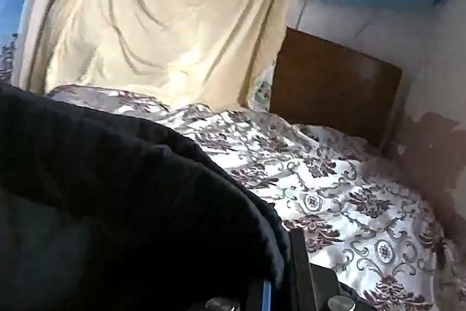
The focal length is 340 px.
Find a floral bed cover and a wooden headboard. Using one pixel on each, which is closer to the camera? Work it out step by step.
Floral bed cover: at (367, 227), depth ≈ 90.5 cm
Wooden headboard: at (324, 84), depth ≈ 185.1 cm
Comparison: 90.5 < 185.1
Closer: floral bed cover
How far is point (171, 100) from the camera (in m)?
1.382
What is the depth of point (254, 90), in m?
1.791
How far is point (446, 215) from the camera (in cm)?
112.1
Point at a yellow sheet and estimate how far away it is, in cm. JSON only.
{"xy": [170, 6], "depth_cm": 148.1}
